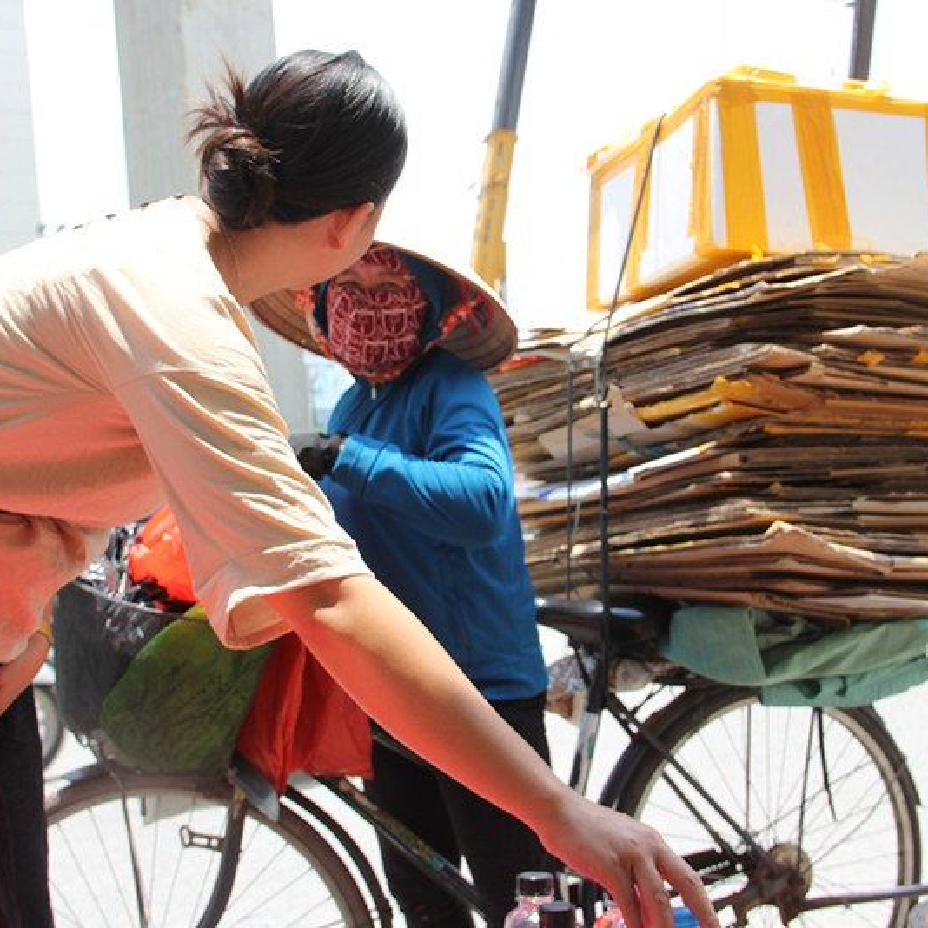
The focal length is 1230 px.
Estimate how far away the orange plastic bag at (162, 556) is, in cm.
208.6
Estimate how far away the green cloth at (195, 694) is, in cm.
201.2
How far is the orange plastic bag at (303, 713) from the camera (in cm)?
211.9
